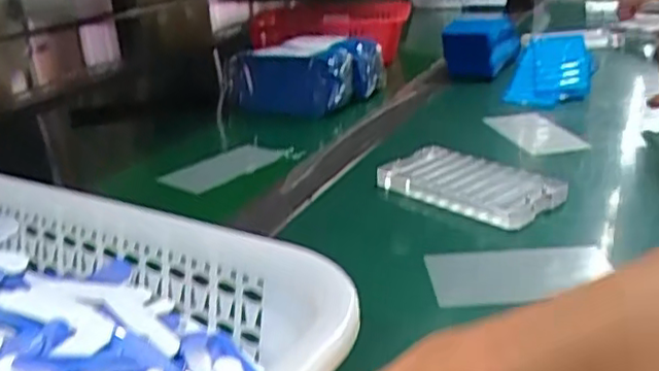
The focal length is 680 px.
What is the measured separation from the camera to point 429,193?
48.9 cm

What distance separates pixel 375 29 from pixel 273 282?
665 millimetres

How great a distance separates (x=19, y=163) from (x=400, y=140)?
1.304m

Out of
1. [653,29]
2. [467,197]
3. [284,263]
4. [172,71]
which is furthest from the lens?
[172,71]

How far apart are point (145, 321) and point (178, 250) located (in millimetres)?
30

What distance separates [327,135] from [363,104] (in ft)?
0.215

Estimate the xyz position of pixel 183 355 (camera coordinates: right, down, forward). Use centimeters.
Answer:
(-5.4, 6.3, 25.3)

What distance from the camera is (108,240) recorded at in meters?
0.294

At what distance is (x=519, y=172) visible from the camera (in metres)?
0.485

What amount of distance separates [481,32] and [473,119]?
0.648ft

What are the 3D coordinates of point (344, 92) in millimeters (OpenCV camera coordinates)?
(15, -95, 697)

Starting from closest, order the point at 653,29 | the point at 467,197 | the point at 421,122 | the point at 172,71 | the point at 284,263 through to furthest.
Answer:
1. the point at 284,263
2. the point at 467,197
3. the point at 421,122
4. the point at 653,29
5. the point at 172,71

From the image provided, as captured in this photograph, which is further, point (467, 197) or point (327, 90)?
point (327, 90)

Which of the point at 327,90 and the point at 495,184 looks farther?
the point at 327,90

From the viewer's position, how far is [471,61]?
0.773 meters

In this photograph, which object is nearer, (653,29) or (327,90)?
(327,90)

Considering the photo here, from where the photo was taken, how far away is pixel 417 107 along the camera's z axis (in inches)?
26.98

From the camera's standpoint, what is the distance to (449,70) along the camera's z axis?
2.443 feet

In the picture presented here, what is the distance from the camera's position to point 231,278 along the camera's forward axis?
26.3 cm

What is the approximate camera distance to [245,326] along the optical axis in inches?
10.32

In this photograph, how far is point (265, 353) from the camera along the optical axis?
25.6 cm

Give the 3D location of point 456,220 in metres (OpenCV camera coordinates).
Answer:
(0.086, 0.023, 0.459)

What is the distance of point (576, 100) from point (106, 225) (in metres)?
0.520
